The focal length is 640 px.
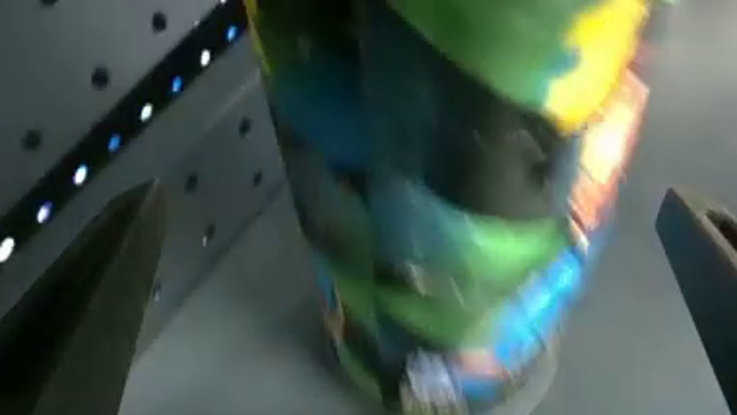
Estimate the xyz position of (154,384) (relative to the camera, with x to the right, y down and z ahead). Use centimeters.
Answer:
(-6.5, 5.4, 19.2)

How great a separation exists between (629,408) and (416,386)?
0.244 feet

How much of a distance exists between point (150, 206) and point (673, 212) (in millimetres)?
97

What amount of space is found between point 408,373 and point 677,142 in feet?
0.52

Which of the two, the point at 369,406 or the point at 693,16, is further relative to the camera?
the point at 693,16

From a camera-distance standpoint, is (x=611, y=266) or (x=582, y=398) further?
(x=611, y=266)

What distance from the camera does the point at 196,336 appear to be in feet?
0.66

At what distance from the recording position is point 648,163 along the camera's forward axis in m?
0.23

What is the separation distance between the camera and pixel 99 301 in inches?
3.72

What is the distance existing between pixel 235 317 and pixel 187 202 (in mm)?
40

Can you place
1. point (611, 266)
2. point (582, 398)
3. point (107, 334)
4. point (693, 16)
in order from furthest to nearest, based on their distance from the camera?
point (693, 16) > point (611, 266) > point (582, 398) > point (107, 334)

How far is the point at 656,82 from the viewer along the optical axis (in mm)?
260

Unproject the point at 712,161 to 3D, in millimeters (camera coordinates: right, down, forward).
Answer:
(124, -16, 232)

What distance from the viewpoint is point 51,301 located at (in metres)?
0.09

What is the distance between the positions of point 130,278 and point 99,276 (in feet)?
0.03

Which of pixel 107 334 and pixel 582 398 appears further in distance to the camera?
pixel 582 398

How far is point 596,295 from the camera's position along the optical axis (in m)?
0.20

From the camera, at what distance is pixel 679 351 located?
7.37 inches

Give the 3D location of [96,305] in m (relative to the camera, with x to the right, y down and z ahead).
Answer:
(-0.040, 0.014, 0.093)

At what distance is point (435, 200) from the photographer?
0.319 feet

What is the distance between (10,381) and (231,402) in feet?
0.37

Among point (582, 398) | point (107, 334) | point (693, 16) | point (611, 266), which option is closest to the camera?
point (107, 334)

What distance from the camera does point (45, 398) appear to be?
0.08m
